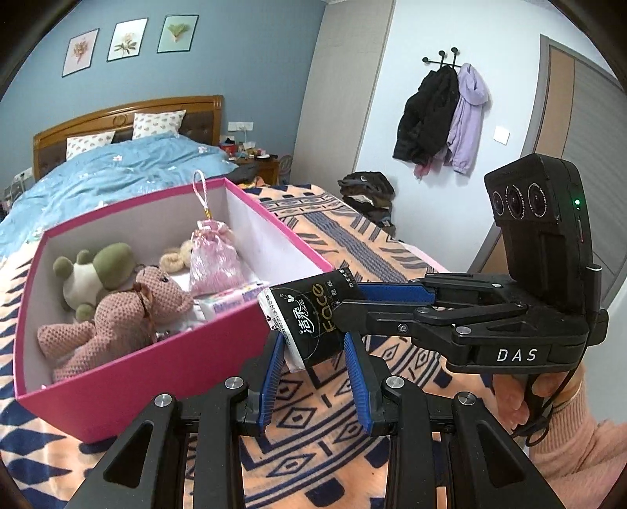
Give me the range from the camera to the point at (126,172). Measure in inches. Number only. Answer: 31.3
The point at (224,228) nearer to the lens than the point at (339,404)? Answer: No.
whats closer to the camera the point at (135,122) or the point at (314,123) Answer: point at (135,122)
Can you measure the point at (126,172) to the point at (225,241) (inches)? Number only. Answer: 40.4
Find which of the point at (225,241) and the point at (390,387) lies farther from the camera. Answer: point at (225,241)
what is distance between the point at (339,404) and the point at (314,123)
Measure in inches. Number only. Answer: 94.0
